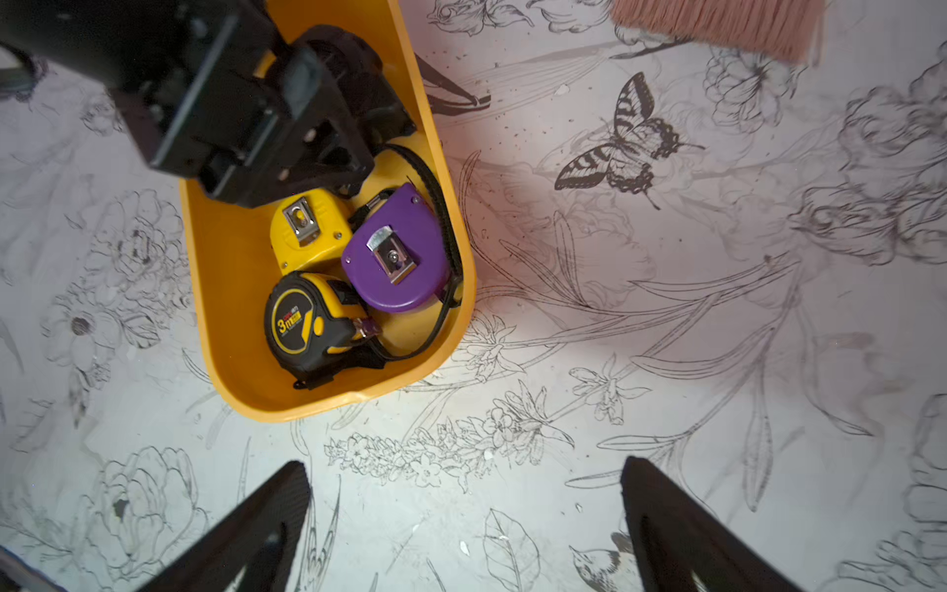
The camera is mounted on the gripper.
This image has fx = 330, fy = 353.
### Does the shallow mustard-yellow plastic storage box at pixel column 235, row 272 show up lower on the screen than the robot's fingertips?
No

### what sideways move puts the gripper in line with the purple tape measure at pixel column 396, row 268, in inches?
1.8 in to the left

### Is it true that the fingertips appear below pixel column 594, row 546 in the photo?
No

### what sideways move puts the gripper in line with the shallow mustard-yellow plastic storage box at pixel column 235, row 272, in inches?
6.0 in to the left

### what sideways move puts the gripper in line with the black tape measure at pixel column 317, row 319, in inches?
3.6 in to the left

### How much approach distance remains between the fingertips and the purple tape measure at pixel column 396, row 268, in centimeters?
Approximately 12.8 cm

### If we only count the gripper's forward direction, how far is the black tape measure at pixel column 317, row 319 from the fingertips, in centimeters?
Approximately 11.0 cm

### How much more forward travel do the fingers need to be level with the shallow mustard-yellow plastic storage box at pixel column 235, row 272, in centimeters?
Approximately 13.6 cm

